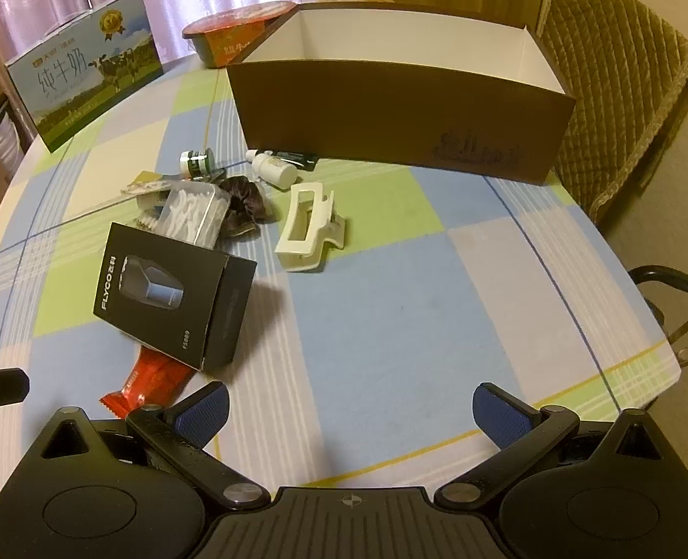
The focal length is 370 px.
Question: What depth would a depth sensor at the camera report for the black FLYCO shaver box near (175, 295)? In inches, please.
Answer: 9.1 inches

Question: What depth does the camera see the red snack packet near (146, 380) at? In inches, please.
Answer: 9.1 inches

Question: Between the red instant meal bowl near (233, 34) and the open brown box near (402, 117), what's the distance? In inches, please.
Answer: 15.3 inches

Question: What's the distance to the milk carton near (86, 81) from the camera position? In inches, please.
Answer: 18.4 inches

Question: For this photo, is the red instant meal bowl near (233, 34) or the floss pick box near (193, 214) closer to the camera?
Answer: the floss pick box

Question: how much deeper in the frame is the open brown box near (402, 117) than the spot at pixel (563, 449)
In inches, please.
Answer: 10.2 inches

